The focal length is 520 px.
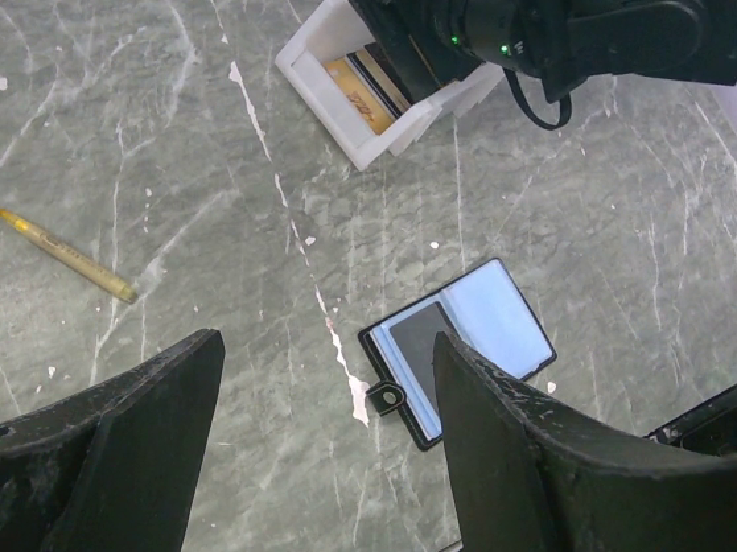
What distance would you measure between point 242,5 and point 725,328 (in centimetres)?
58.2

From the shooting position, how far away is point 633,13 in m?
0.24

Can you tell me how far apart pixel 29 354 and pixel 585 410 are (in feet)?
1.44

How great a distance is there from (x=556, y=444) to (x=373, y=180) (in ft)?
1.32

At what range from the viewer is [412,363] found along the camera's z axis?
40.5 centimetres

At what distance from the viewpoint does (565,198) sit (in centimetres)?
53.1

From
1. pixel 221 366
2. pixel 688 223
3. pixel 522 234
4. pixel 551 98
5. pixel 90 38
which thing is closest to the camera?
pixel 221 366

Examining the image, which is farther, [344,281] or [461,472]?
[344,281]

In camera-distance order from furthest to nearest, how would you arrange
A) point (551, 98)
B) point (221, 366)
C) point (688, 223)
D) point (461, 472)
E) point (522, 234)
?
point (688, 223) → point (522, 234) → point (551, 98) → point (221, 366) → point (461, 472)

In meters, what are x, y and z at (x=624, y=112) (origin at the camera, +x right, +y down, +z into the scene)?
(0.295, -0.188, 0.607)

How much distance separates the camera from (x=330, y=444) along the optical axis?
1.230 feet

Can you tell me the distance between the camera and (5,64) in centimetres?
37.9

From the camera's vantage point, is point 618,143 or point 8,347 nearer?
point 8,347

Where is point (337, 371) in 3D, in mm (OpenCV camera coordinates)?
(-24, 73, 393)

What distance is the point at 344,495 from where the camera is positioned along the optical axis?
1.203 feet

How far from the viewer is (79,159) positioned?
0.38m

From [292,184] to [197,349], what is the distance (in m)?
0.32

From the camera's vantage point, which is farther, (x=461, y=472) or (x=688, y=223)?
(x=688, y=223)

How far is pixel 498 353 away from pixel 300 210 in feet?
0.66

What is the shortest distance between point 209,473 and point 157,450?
27.0cm

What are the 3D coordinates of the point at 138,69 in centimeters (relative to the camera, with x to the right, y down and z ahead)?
(-18.9, -17.0, 41.5)

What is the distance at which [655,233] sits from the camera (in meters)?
0.56

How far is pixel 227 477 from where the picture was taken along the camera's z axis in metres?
0.34
